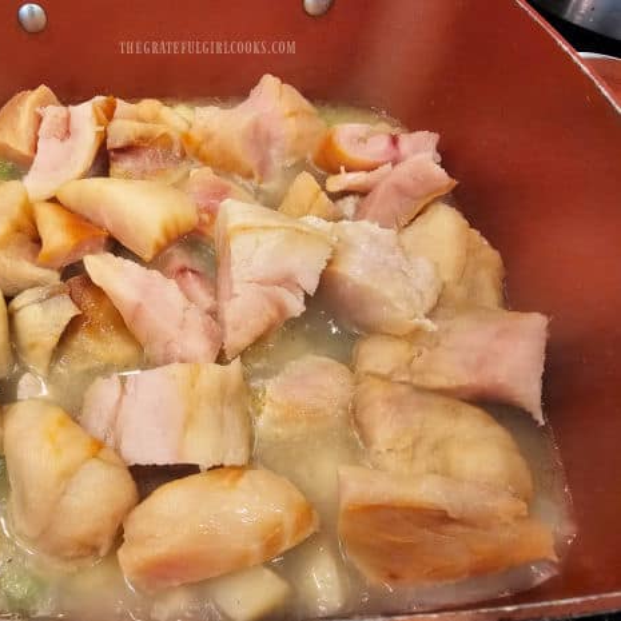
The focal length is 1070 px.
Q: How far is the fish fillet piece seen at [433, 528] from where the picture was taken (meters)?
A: 0.298 m
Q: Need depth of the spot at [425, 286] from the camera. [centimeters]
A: 35.0 cm
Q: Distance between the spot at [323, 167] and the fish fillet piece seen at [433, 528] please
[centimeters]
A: 15.9 cm
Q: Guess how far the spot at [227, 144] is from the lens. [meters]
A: 0.393 m
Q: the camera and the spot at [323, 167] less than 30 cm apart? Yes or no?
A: No
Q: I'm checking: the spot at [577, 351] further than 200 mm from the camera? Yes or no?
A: Yes
